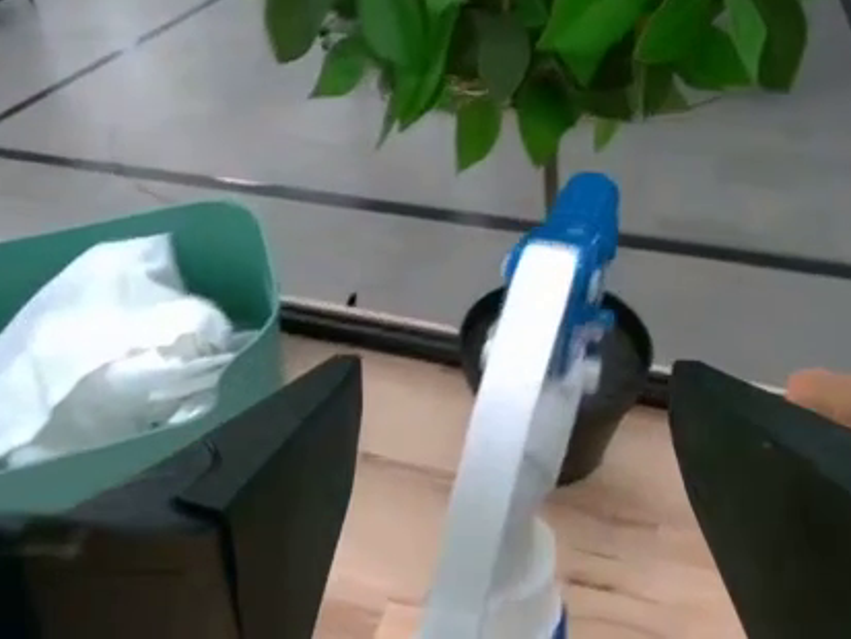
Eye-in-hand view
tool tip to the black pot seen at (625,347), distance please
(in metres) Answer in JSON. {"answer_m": 0.335}
